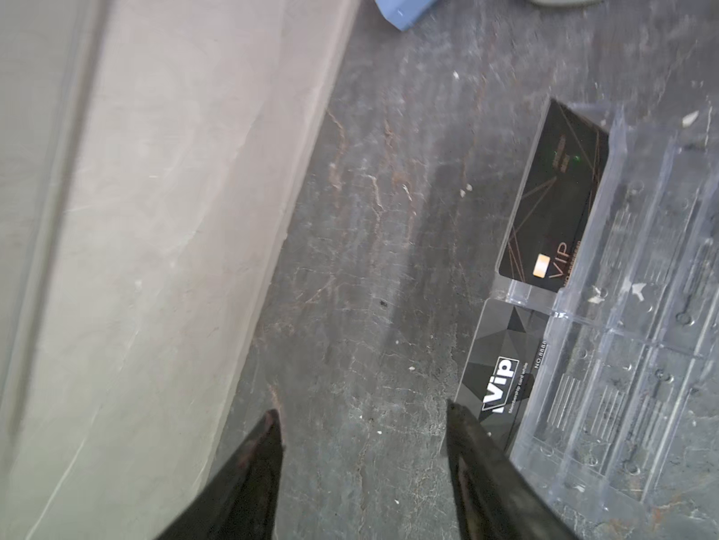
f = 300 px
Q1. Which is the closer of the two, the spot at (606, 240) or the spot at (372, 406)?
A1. The spot at (606, 240).

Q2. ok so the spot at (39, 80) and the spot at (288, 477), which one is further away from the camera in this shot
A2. The spot at (288, 477).

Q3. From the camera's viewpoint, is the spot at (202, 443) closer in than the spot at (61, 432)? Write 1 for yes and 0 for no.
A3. 0

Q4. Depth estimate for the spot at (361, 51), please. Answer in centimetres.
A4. 35.3cm.

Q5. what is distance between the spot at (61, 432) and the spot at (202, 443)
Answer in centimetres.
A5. 18.3cm.

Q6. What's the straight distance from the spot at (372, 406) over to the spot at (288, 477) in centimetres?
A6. 15.4cm.

